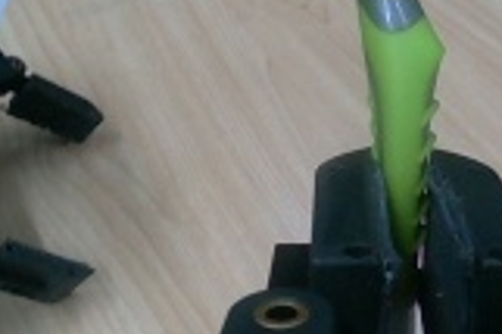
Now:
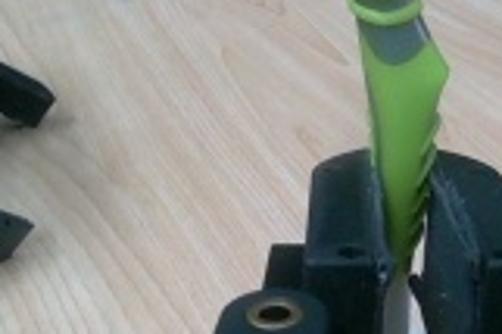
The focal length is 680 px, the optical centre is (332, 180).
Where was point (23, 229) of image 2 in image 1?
[84, 274]
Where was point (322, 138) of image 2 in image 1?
hidden
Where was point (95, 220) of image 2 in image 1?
[148, 257]
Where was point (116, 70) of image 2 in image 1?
[160, 78]
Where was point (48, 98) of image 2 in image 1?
[96, 117]
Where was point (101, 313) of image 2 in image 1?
out of view
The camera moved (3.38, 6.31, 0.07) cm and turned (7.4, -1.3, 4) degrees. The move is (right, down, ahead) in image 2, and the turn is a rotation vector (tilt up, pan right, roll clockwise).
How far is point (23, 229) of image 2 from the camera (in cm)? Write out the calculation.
Same point in image 1: (84, 274)
Lens distortion: small
With the camera's turn undone = (84, 274) rotated by (-7.4, 1.3, -4) degrees = (105, 382)
Disparity in y = 382 − 229 = 153 px
Pixels from centre = 382 − 180 = 202 px
Depth = (focal length × move down − pixels from centre × move ahead) / disparity = (680 × 6.31 − 202 × 0.07) / 153 = (4290.8 − 14.14) / 153 = 4276.66 / 153 = 28.0 cm
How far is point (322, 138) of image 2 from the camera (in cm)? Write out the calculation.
Same point in image 1: hidden, so can't triangulate
Depth by eye ≈ 34.4 cm
